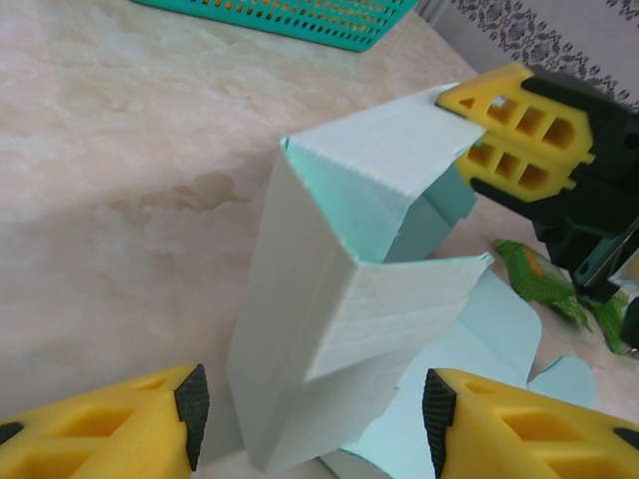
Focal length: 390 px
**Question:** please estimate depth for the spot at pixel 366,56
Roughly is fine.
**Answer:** 48 cm.

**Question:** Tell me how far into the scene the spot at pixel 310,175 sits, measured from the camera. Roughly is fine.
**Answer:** Looks like 10 cm.

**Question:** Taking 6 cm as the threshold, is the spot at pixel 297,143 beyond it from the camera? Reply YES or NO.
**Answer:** YES.

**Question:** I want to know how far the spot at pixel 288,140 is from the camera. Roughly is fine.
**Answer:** Close to 10 cm.

